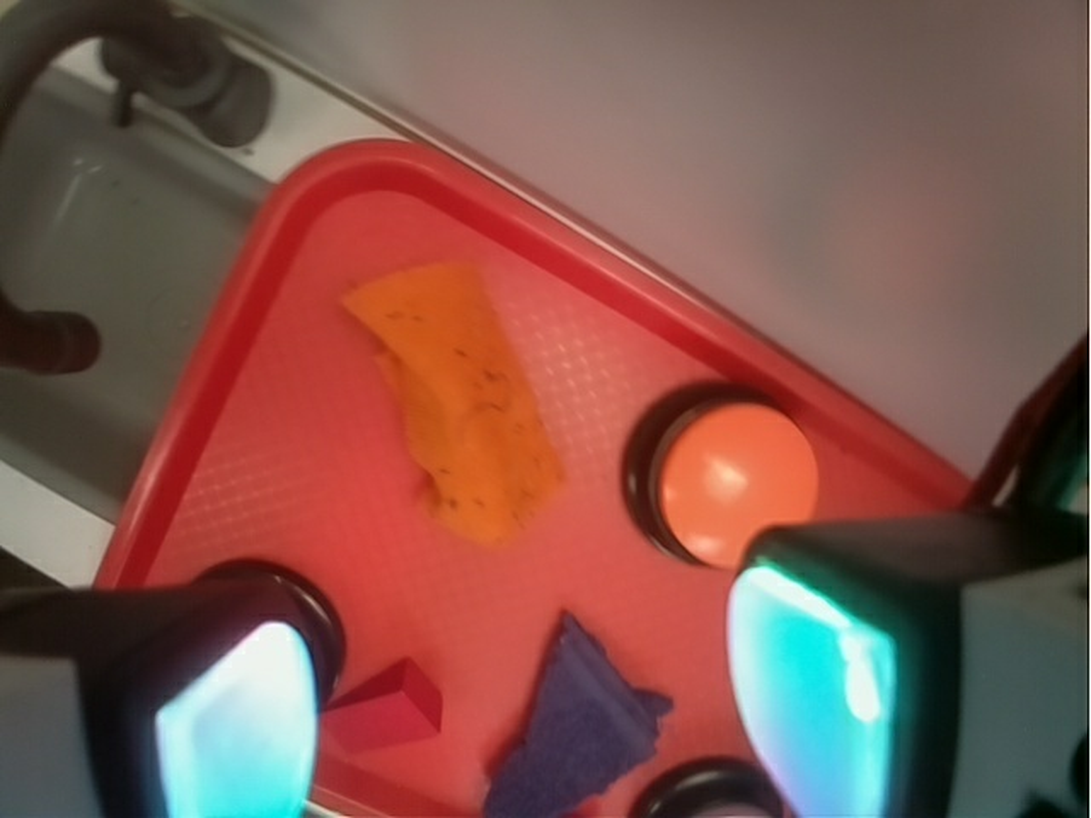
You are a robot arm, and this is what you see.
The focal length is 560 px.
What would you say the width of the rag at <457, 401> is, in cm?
5.3 centimeters
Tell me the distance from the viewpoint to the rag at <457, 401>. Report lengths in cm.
20.2 centimeters
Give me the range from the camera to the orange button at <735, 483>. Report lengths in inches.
9.5 inches
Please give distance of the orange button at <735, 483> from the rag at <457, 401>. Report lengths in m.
0.127 meters
